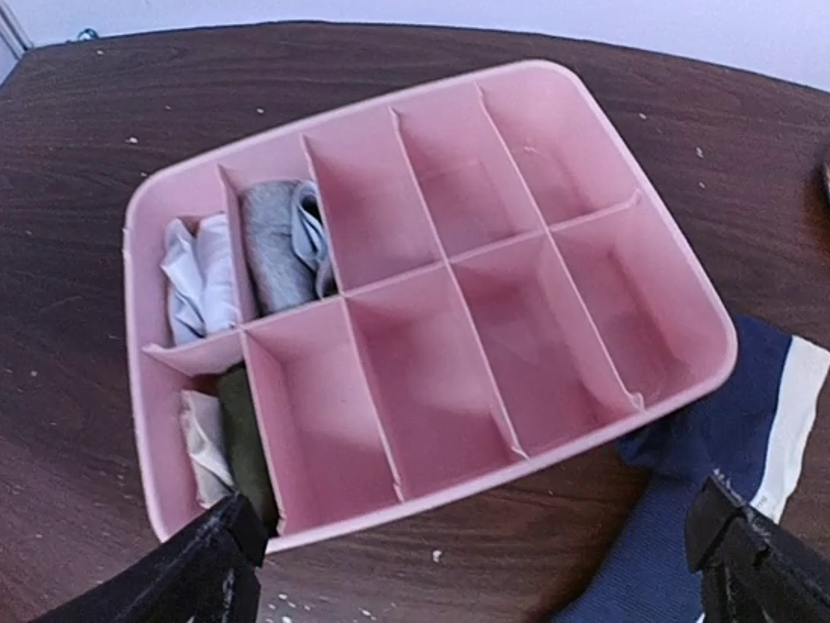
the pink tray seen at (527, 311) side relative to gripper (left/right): Right.
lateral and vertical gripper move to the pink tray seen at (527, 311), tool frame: 1.4 inches to the right and 3.2 inches down.
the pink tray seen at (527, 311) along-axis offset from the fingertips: 9.0 inches.
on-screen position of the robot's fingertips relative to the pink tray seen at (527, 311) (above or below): Below.
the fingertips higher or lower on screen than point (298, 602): Higher.
